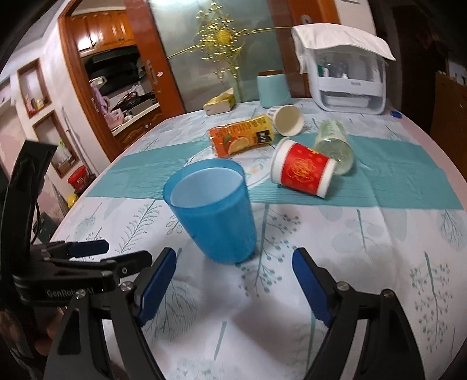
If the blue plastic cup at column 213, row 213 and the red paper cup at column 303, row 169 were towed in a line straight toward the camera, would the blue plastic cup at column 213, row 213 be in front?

yes

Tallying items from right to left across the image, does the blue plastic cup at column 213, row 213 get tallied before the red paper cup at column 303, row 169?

no

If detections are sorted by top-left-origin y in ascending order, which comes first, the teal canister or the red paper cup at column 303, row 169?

the teal canister

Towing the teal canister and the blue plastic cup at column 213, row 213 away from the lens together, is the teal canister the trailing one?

no

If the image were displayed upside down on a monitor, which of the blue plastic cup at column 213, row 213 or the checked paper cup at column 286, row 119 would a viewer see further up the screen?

the blue plastic cup

